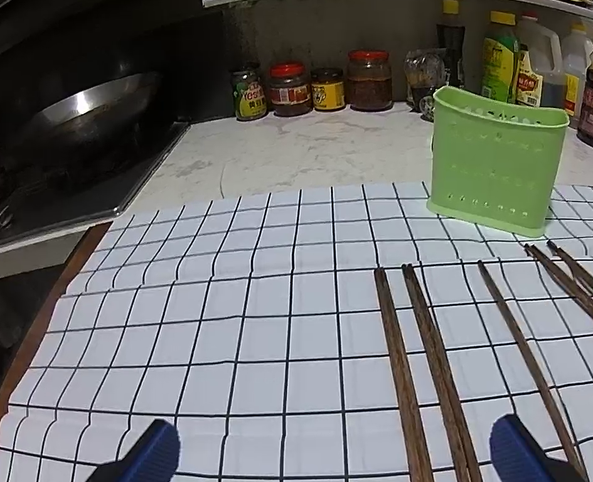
Operator: Give the 3D distance separating pixel (583, 142) and pixel (487, 393). Give it in m.
Robot: 0.688
Operator: Range to pixel (454, 304)? Give it in m.
Robot: 0.305
Operator: distance from camera to pixel (561, 469)? Give it in m.
Robot: 0.062
Operator: how far away is pixel (499, 160) from the camera in this shot
Give it in m.
Robot: 0.353
Operator: Compare the depth of pixel (487, 393) and pixel (152, 332). Which is farther?
Robot: pixel (152, 332)
